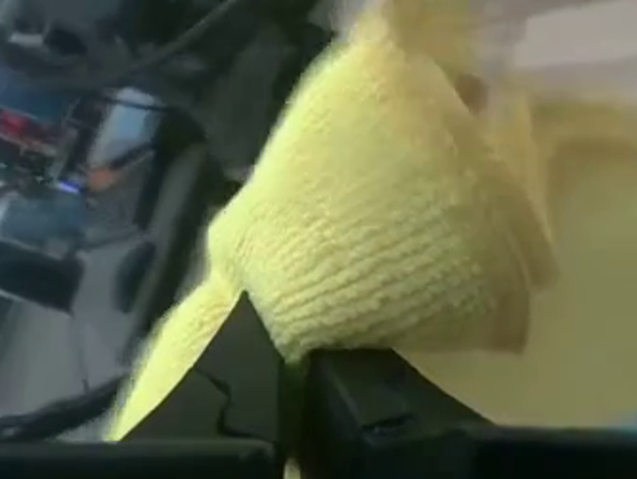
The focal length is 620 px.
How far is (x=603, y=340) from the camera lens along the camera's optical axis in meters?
0.36

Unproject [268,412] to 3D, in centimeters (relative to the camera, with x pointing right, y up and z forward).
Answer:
(-0.5, -1.8, 6.6)

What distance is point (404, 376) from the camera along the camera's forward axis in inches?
2.99

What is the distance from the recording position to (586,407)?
357mm

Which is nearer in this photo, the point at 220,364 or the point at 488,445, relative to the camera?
the point at 488,445

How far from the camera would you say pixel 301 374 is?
0.08m

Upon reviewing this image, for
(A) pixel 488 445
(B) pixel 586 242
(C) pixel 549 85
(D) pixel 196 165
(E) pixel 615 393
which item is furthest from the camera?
(D) pixel 196 165

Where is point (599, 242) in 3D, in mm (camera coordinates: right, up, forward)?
(158, -1, 388)

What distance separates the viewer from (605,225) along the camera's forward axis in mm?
388

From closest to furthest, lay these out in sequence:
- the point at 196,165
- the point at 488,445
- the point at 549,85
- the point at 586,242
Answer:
the point at 488,445 < the point at 586,242 < the point at 549,85 < the point at 196,165

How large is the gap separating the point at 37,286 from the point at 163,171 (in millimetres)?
708

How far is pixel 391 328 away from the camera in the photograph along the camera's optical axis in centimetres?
8.7

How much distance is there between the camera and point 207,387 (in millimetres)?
69

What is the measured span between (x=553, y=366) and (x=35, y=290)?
4.512 ft

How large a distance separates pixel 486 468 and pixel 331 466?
3.4 cm

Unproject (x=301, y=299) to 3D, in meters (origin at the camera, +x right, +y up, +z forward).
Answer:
(-0.003, -0.009, 0.090)

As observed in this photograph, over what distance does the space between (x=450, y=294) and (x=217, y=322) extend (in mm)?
37

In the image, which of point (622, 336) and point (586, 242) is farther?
point (586, 242)

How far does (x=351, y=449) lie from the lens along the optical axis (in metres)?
0.07

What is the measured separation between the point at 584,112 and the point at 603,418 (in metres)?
0.19

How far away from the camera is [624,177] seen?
0.39m

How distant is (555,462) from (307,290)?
2.14 inches

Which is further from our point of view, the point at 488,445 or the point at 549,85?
the point at 549,85
